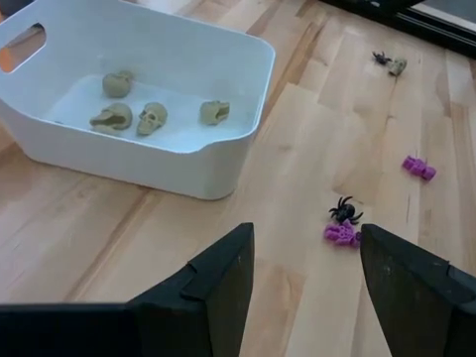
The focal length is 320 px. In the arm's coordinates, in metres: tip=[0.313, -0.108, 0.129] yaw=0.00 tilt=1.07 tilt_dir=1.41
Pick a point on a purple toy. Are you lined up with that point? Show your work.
Purple toy: at (339, 231)
Spot straight below the gripper: (240, 338)
Gap right in the image ≈ 0.075 m
Gap up in the image ≈ 0.084 m
Image right, in the arm's axes = (cos(yaw), sin(yaw)) = (cos(0.00), sin(0.00)) = (1.000, 0.000)
Image up, in the arm's axes = (-sin(yaw), cos(yaw)) = (0.000, 1.000)
Move = gap right · image right + gap up · image up = 0.075 · (1.000, 0.000) + 0.084 · (0.000, 1.000) = (0.075, 0.084) m
Target = tip + move = (0.313, -0.108) + (0.075, 0.084) = (0.388, -0.024) m
Length of the move = √(0.075² + 0.084²) = 0.113 m
Lined up (within 0.02 m)? 0.113 ≥ 0.02, so no
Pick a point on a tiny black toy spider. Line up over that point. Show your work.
Tiny black toy spider: at (343, 212)
Spot straight below the gripper: (240, 338)
Gap right in the image ≈ 0.082 m
Gap up in the image ≈ 0.106 m
Image right, in the arm's axes = (cos(yaw), sin(yaw)) = (cos(0.00), sin(0.00)) = (1.000, 0.000)
Image up, in the arm's axes = (-sin(yaw), cos(yaw)) = (0.000, 1.000)
Move = gap right · image right + gap up · image up = 0.082 · (1.000, 0.000) + 0.106 · (0.000, 1.000) = (0.082, 0.106) m
Target = tip + move = (0.313, -0.108) + (0.082, 0.106) = (0.395, -0.002) m
Length of the move = √(0.082² + 0.106²) = 0.134 m
Already lined up (within 0.02 m)? 0.134 ≥ 0.02, so no
